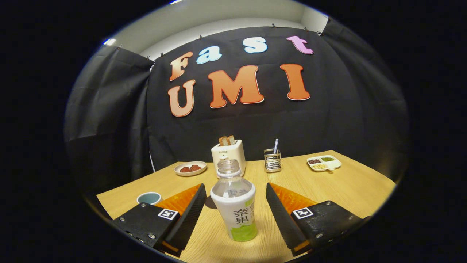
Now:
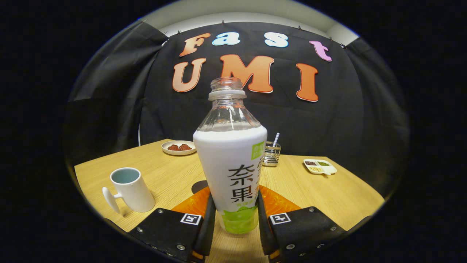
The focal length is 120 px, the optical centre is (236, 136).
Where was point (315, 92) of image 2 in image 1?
[305, 89]
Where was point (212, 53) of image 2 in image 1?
[199, 73]
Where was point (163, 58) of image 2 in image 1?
[156, 85]
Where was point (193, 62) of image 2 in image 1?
[184, 85]
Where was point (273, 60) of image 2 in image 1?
[257, 67]
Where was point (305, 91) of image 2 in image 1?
[295, 90]
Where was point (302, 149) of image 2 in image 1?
[305, 148]
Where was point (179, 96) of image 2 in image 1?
[180, 121]
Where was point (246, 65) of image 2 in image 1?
[233, 79]
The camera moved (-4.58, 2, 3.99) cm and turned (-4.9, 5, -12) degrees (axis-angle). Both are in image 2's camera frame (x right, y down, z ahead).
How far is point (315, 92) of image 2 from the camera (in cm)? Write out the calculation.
Same point in image 1: (305, 89)
Lens distortion: too large to triangulate
Depth ≈ 54.5 cm
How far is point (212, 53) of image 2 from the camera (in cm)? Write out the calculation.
Same point in image 1: (199, 73)
Lens distortion: too large to triangulate
Depth ≈ 61.1 cm
